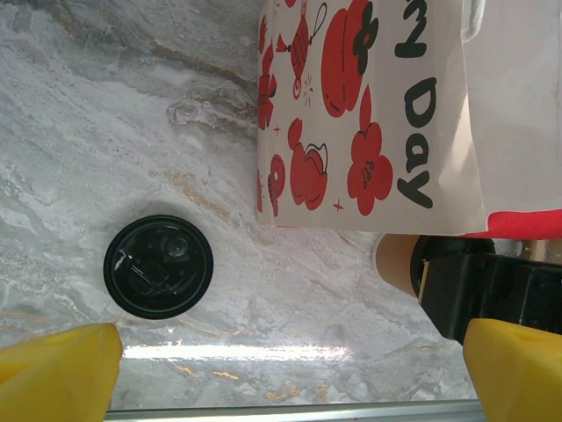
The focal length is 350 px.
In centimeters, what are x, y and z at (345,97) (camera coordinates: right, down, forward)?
(2.8, -5.4, 16.1)

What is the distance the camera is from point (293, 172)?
0.231 meters

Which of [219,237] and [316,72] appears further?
[219,237]

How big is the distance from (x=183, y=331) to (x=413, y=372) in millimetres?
277

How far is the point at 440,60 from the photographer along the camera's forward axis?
10.3 centimetres

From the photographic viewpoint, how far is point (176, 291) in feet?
1.029

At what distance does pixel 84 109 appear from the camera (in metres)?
0.299

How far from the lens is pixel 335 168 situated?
0.171 m

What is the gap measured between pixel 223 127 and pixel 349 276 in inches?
8.23

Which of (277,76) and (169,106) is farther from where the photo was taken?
(169,106)

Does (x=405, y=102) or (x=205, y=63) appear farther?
(x=205, y=63)

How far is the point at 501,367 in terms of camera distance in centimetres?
7.8

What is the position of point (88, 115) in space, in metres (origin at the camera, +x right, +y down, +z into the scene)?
(-0.173, -0.084, 0.300)

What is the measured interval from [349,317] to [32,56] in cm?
38.9

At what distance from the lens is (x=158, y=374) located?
31.9 centimetres

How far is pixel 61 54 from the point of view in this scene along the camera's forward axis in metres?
0.293

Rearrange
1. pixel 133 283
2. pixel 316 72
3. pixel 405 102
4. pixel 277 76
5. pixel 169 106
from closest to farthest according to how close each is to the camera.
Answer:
pixel 405 102 < pixel 316 72 < pixel 277 76 < pixel 133 283 < pixel 169 106

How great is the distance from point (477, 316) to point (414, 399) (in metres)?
0.250

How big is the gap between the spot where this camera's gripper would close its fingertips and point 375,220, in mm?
65

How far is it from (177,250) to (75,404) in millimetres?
247

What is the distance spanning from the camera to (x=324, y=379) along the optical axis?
1.227 feet

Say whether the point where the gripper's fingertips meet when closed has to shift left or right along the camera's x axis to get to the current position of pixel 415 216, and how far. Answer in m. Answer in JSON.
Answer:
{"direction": "right", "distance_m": 0.042}

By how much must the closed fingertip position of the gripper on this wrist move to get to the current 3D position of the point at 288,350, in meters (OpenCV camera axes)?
(0.002, 0.110, 0.268)

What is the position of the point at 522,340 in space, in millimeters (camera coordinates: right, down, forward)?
(52, 28, 75)

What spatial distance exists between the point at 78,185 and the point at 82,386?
26.4 cm

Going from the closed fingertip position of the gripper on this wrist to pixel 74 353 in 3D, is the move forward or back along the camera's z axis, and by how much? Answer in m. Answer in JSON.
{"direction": "back", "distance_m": 0.018}

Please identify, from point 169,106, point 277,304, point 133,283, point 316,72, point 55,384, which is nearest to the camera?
point 55,384
